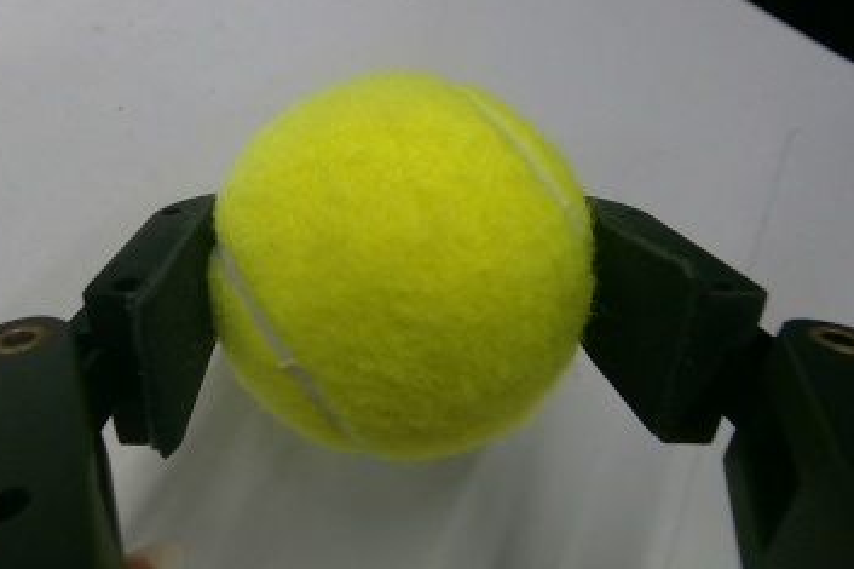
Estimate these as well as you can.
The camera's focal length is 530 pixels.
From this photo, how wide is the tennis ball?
0.067 m

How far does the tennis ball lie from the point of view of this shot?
0.079 m

